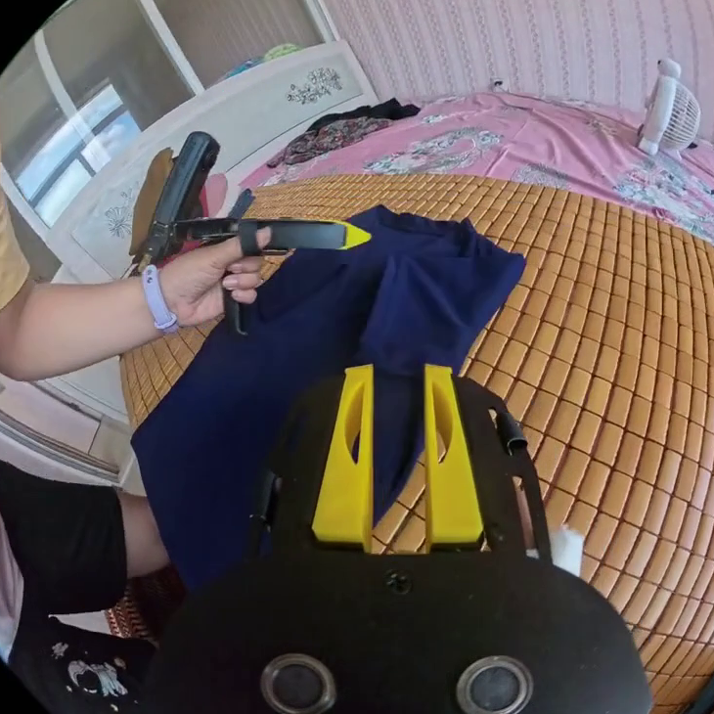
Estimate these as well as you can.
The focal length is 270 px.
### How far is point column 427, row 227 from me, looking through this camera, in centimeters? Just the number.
45.0

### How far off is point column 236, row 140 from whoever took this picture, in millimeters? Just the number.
1170

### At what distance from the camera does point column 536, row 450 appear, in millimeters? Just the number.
221

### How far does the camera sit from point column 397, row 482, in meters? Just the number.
0.259

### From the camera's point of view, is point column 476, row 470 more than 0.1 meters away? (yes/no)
no

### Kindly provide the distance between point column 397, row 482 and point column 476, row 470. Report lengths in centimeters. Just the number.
21.5

